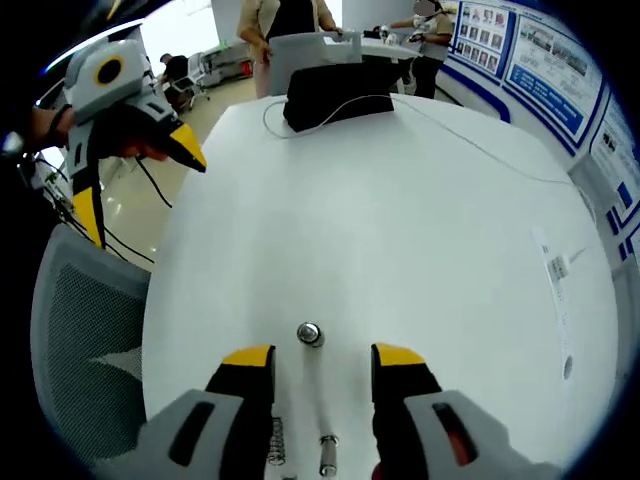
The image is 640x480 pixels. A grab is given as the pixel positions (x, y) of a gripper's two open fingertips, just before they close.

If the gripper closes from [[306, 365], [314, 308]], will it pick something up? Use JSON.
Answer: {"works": true}

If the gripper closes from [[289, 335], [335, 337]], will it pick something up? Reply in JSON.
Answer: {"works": true}

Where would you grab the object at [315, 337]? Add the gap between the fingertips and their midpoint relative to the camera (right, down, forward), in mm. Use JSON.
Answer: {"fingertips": [[297, 355], [326, 317]], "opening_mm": 37, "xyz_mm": [-9, 67, 148]}

